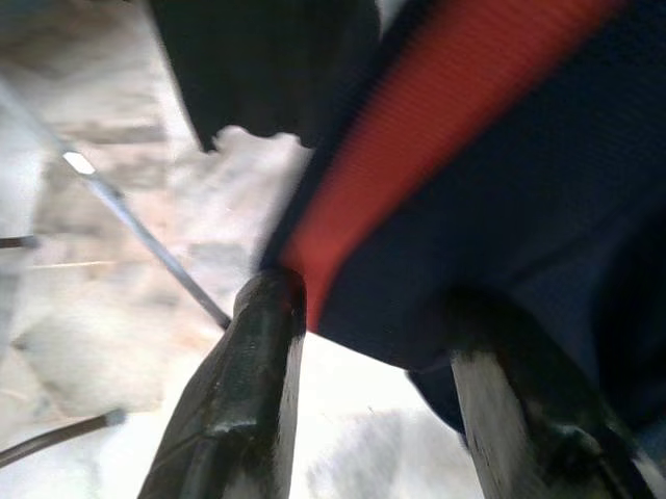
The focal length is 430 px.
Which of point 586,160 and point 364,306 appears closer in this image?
point 586,160

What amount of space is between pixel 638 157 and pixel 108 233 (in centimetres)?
99.1

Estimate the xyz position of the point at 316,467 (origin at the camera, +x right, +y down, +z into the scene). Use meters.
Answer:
(-0.035, 0.349, 0.674)

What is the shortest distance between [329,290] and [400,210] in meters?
0.028

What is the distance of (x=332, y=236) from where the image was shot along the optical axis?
8.8 centimetres

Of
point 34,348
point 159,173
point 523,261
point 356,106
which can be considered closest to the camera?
point 356,106

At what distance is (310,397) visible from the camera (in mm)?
725

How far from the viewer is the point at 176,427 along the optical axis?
0.058 meters

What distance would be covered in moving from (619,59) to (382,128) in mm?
35

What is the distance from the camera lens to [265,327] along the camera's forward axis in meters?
0.069

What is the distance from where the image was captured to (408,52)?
62 millimetres

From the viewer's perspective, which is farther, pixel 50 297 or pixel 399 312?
pixel 50 297

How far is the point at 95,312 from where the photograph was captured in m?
0.824

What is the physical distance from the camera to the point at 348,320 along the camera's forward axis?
10.6 cm

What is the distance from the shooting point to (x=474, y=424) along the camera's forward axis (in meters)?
0.079

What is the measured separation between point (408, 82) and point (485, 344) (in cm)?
4.6

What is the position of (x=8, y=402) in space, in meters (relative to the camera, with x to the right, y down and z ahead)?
(-0.592, 0.275, 0.754)

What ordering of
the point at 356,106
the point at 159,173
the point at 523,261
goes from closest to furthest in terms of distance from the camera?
1. the point at 356,106
2. the point at 523,261
3. the point at 159,173

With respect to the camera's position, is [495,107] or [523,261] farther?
[523,261]

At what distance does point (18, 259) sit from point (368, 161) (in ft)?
3.465

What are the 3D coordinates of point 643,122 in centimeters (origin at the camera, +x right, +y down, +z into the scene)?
(4.8, -2.0, 6.6)

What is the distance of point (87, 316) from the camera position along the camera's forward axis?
0.821 m

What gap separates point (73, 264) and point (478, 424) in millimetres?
981
